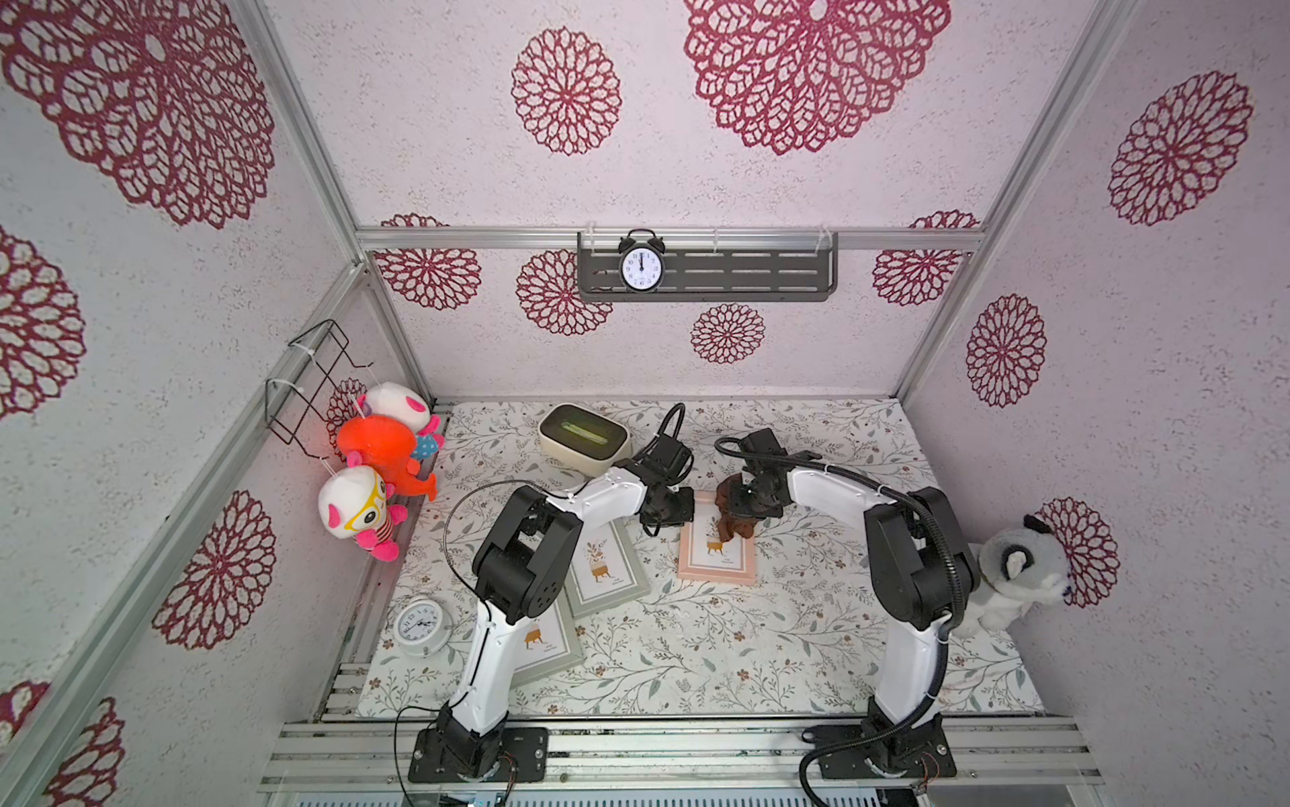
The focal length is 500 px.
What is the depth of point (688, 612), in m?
0.901
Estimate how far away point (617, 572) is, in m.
0.942
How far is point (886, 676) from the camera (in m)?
0.643
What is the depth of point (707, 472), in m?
1.104
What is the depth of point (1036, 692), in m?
0.814
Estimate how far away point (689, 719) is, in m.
0.803
